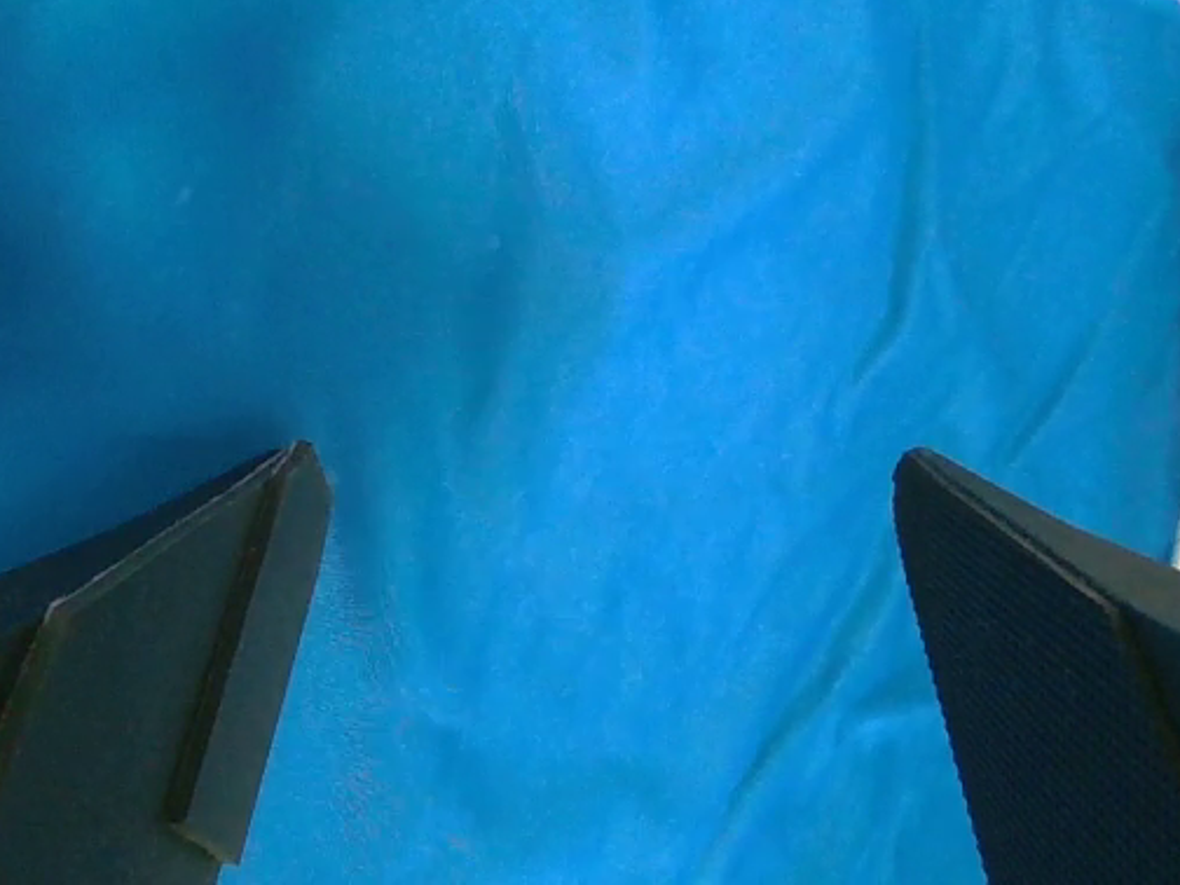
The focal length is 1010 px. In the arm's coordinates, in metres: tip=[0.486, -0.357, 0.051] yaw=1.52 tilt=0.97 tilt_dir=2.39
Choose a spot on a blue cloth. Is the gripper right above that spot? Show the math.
Blue cloth: pixel (520, 125)
Going straight down, the gripper lands at: (468, 418)
Error right in the picture ≈ 0.010 m
Error up in the picture ≈ 0.050 m
Picture right, in the arm's axes = (cos(yaw), sin(yaw)) = (cos(1.52), sin(1.52)) = (0.051, 0.999)
Picture up, in the arm's axes = (-sin(yaw), cos(yaw)) = (-0.999, 0.051)
Move = error right × picture right + error up × picture up = 0.010 × (0.051, 0.999) + 0.050 × (-0.999, 0.051) = (-0.049, 0.013) m
Target = tip + move = (0.486, -0.357) + (-0.049, 0.013) = (0.437, -0.344) m
Distance to move = √((-0.049)² + 0.013²) = 0.051 m
Lined up (within 0.02 m)? 0.051 ≥ 0.02, so no
